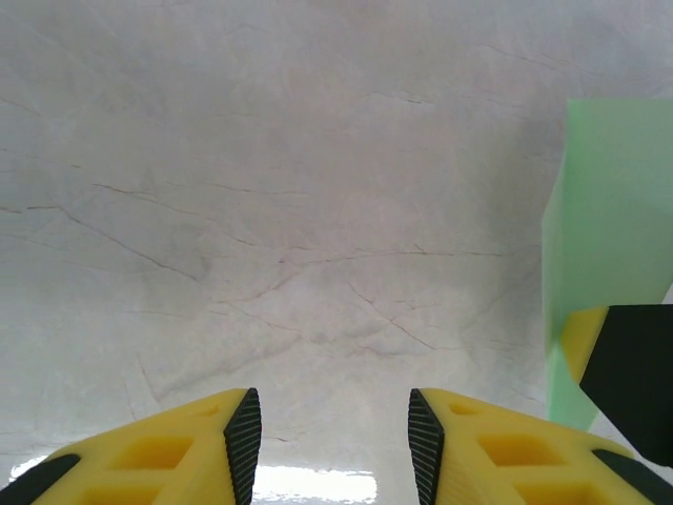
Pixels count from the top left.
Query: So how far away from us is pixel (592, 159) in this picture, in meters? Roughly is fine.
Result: 0.22 m
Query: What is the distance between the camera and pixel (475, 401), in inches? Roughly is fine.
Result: 3 in
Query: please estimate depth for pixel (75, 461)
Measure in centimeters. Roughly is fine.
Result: 6 cm
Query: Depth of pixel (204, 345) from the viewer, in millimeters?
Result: 178 mm
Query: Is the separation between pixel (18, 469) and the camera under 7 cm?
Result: No
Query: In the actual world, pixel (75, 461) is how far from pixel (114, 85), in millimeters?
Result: 155 mm
